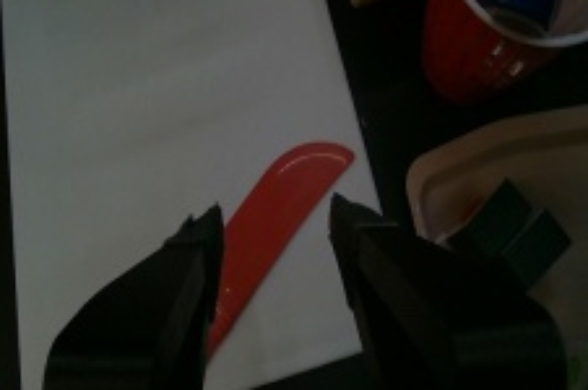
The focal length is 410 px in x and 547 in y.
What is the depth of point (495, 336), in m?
0.071
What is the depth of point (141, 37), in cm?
33.3
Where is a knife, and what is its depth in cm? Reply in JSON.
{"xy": [279, 227], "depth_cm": 28.6}
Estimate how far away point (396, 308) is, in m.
0.093
